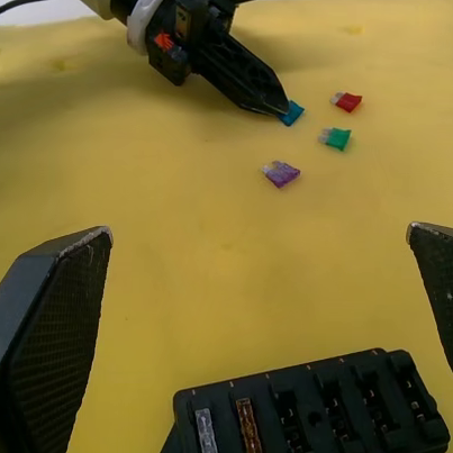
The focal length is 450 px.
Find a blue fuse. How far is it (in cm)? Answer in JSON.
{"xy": [295, 110], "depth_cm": 31.5}
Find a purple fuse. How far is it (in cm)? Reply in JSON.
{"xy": [280, 172], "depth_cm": 27.1}
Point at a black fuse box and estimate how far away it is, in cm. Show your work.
Location: (358, 411)
Endpoints: (174, 410), (437, 410)
Size in pixels = 437 - 174 = 263 px
Real size ≈ 9.4 cm
Distance from the camera = focal length · real size / size in pixels = 450 · 9.4 / 263 = 16.1 cm
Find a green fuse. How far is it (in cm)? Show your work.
Location: (332, 136)
Endpoints: (322, 131), (348, 141)
Size in pixels = √((348 - 322)² + (141 - 131)²) = 28 px
Real size ≈ 2.0 cm
Distance from the camera = focal length · real size / size in pixels = 450 · 2.0 / 28 = 32.1 cm
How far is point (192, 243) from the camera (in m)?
0.23
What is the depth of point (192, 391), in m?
0.16
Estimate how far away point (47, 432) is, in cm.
6.8
